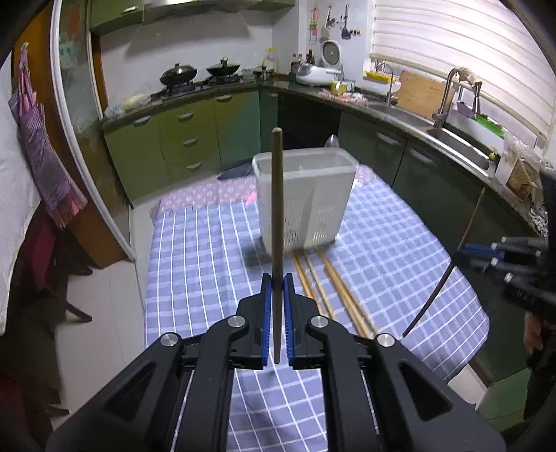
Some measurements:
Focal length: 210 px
For this image, determine the depth of pixel x=441, y=341.
23.5 centimeters
For this image, determine the depth of pixel x=344, y=181.
28.9 centimeters
For this image, determine the depth of pixel x=317, y=237.
37.1 centimeters
For this image, determine the depth of pixel x=331, y=154.
31.8 centimeters
For this image, determine the depth of pixel x=352, y=91.
130.0 centimeters
For this image, determine the depth of pixel x=161, y=114.
122.6 centimeters
Compute the depth of pixel x=216, y=173 in camera coordinates.
185.9 centimeters
